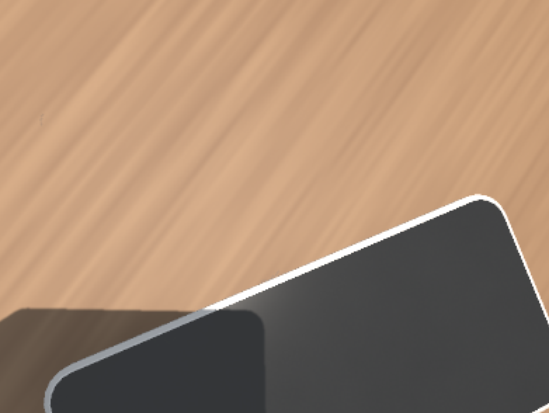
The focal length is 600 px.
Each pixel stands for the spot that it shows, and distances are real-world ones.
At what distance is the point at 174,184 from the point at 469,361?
11.1 cm

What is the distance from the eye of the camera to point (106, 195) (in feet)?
0.610

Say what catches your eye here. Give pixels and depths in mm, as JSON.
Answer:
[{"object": "phone", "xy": [292, 360], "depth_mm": 180}]

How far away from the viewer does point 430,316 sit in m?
0.190

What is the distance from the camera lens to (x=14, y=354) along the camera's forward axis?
0.572ft

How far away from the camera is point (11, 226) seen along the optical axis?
7.08 inches

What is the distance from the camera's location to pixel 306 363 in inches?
7.11

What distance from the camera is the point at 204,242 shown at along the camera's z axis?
0.189 metres

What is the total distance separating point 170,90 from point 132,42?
0.062 ft

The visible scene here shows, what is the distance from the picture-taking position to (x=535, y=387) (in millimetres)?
193

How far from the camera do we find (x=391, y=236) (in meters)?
0.192

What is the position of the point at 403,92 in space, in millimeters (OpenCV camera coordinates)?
(45, -40, 209)

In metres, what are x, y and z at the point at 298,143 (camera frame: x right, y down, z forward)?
(0.008, -0.021, 0.200)
